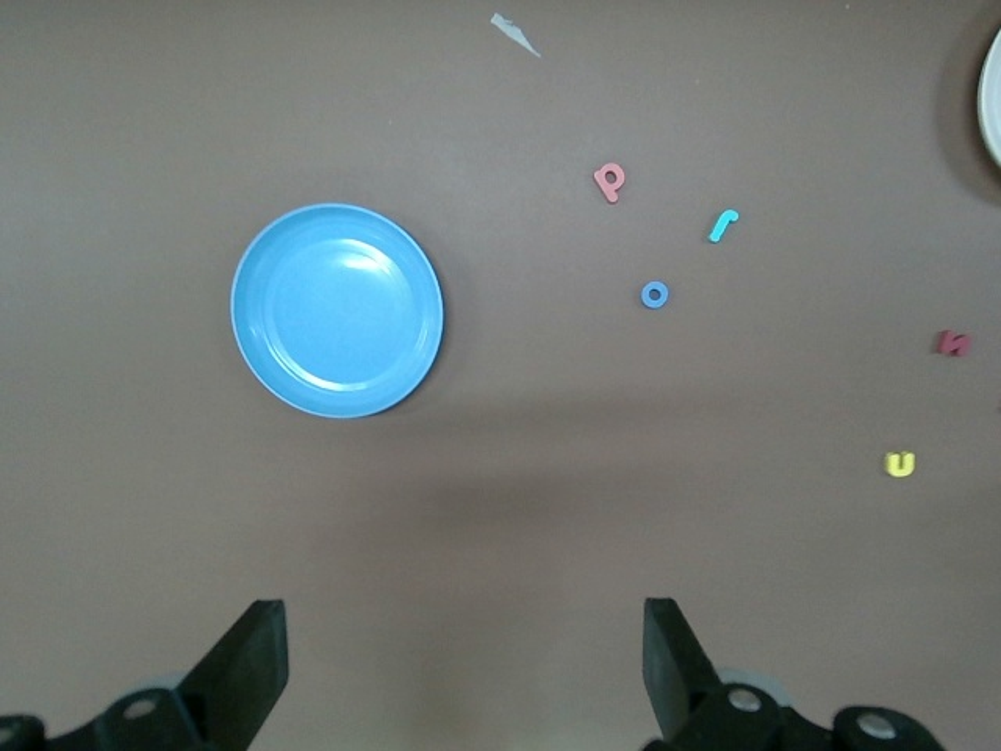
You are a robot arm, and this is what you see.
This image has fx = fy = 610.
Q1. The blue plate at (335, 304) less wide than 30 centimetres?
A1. yes

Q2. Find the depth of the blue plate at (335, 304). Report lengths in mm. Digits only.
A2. 577

